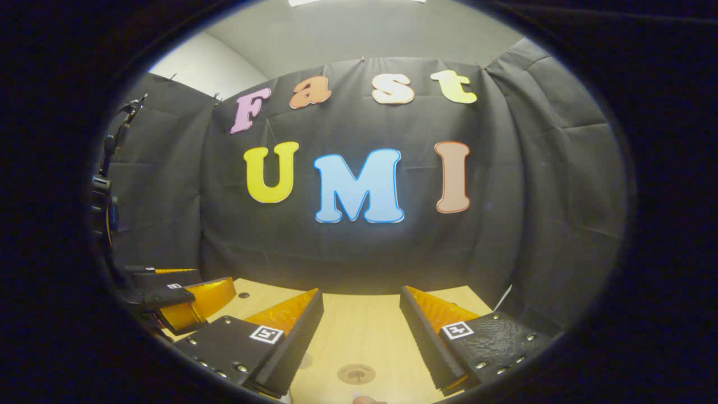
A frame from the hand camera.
If I'm looking through this camera, how far away is the point at (445, 290)?
66 cm.

So how far away from us is the point at (212, 170) in this picture?
75 cm.

Estimate how far from the lens the point at (414, 110) is.
59 cm.

How long would a straight line from the point at (348, 253) to the point at (212, 170) be?
88 cm.

Depth of the point at (348, 253) from the viewer?
72 cm.

